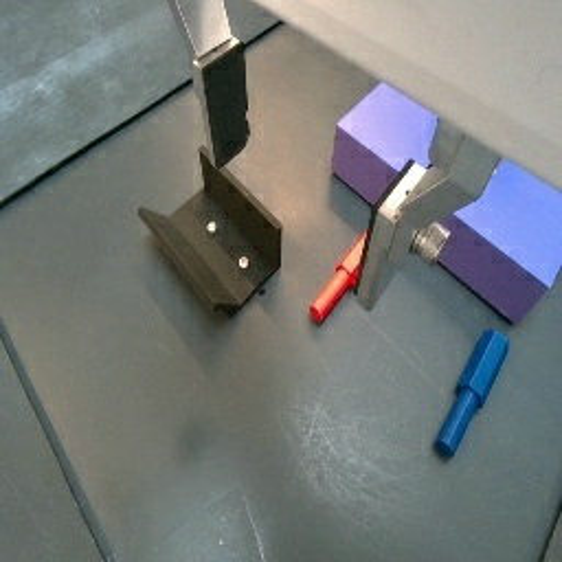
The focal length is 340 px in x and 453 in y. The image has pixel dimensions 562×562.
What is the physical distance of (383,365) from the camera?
311 mm

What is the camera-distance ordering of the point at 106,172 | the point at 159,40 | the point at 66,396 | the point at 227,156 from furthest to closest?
the point at 159,40
the point at 106,172
the point at 66,396
the point at 227,156

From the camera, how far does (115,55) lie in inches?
17.35

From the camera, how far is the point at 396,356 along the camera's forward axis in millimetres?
315

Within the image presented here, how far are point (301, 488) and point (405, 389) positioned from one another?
0.112 metres

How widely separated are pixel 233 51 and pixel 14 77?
37.9 cm

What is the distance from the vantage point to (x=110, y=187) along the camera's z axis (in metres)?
0.404

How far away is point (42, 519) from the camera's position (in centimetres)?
23.8

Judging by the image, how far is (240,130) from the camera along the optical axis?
17.8 cm

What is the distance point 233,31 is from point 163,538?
509 millimetres

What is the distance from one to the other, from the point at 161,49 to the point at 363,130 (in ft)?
0.972

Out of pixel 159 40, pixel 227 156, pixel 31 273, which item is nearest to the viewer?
pixel 227 156

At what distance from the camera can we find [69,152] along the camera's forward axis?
16.37 inches

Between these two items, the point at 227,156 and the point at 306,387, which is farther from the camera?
the point at 306,387

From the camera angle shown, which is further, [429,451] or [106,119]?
[106,119]

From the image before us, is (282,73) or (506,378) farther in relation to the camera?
(282,73)

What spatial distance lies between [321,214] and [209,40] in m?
0.255

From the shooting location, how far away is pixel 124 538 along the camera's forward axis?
0.822 feet

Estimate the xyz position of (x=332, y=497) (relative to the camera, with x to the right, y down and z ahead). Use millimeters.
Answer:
(45, 126, 264)

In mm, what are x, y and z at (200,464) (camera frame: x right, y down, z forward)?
(-59, 111, 273)

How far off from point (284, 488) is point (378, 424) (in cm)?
8.9

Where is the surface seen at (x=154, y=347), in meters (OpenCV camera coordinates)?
(-0.111, 0.047, 0.317)

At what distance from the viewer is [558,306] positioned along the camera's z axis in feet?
1.115
